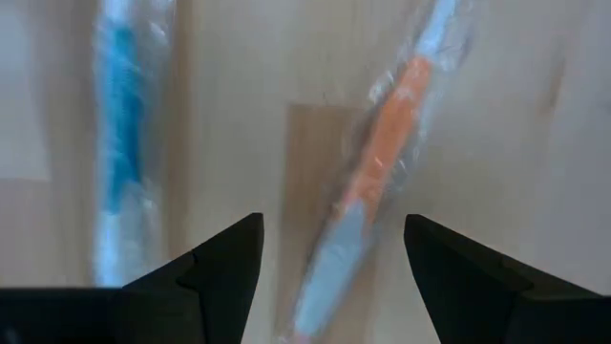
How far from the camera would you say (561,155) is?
0.107 meters

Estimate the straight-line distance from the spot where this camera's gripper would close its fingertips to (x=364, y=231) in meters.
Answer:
0.014

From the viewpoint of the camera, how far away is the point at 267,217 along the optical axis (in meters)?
0.116

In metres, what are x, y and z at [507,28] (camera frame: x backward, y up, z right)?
(-0.097, 0.046, 0.064)

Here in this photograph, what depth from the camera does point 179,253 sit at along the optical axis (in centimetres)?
12.0

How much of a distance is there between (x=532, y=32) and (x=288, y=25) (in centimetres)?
7.7

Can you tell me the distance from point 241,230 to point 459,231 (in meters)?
0.081

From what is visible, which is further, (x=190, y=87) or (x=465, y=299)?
(x=190, y=87)

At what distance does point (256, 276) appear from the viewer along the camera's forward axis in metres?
0.096

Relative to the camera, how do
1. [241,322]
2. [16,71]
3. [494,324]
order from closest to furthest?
[494,324], [241,322], [16,71]

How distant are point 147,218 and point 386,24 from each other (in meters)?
0.108

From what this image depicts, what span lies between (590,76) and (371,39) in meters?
0.072

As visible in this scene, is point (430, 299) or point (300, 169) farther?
point (300, 169)

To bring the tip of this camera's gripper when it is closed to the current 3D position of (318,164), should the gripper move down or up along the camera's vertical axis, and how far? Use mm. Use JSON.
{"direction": "up", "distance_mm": 22}

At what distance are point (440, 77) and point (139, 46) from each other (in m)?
0.098

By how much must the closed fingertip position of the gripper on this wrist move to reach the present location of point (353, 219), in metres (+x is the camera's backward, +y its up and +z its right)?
(-0.006, 0.002, 0.007)

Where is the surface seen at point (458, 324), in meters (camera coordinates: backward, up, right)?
(-0.076, -0.037, 0.038)

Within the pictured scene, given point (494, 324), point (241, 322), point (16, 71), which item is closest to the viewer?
point (494, 324)

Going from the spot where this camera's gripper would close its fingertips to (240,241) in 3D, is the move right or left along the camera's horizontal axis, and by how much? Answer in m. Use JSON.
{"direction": "left", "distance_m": 0.028}

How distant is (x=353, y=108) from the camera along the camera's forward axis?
0.344 feet

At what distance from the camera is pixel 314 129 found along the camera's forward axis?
0.107 meters

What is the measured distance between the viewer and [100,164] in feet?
0.367

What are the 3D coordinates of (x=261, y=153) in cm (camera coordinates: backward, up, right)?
(-11.0, 0.7, -1.6)

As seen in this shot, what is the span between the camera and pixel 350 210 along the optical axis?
0.114 meters

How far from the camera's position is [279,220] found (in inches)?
4.56

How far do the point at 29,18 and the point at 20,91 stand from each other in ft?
0.079
